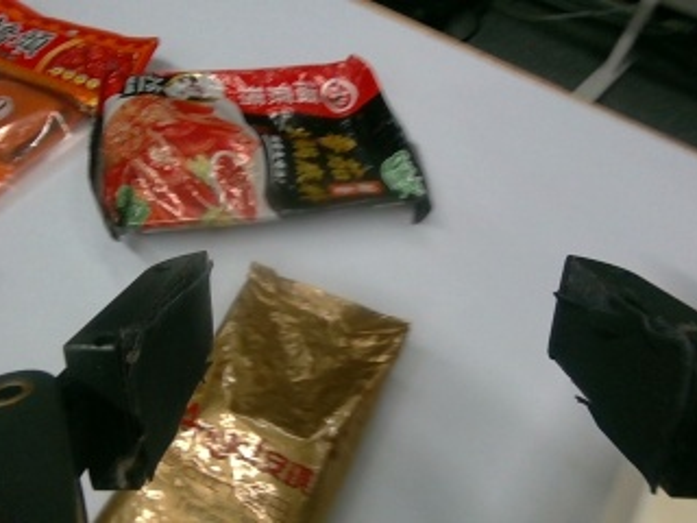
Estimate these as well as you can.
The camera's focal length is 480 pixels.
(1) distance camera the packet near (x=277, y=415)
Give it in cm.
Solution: It's about 20.5 cm away.
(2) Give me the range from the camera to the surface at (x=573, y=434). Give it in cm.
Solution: Somewhere near 23.9 cm.
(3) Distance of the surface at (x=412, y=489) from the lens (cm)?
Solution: About 21.9 cm.
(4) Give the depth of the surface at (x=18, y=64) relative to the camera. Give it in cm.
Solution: 36.2 cm or so.
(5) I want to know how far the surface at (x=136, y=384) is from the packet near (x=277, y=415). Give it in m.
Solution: Roughly 0.149 m in a straight line.
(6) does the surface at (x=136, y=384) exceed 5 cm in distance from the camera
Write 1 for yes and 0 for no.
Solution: 1
